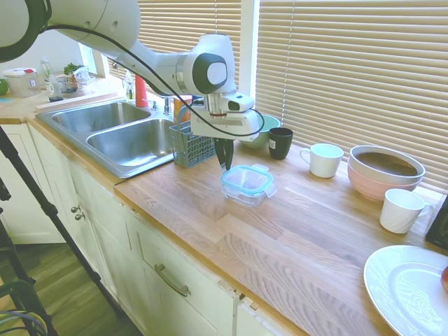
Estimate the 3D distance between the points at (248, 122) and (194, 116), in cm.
17.1
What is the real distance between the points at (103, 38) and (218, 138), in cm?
40.5
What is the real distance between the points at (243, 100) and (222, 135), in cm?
11.2
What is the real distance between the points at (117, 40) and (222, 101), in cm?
30.4
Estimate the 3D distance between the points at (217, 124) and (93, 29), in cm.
39.0
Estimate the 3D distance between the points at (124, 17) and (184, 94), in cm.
24.2
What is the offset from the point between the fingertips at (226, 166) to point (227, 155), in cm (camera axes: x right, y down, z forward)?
0.4, -2.9, -3.3
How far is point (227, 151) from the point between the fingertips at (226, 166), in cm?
5.6
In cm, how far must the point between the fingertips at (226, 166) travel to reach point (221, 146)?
6.5
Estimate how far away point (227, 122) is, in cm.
70.3
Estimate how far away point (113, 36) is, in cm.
39.1
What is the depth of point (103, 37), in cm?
38.8
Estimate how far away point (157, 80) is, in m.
0.613
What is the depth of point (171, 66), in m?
0.586
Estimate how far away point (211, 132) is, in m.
0.744
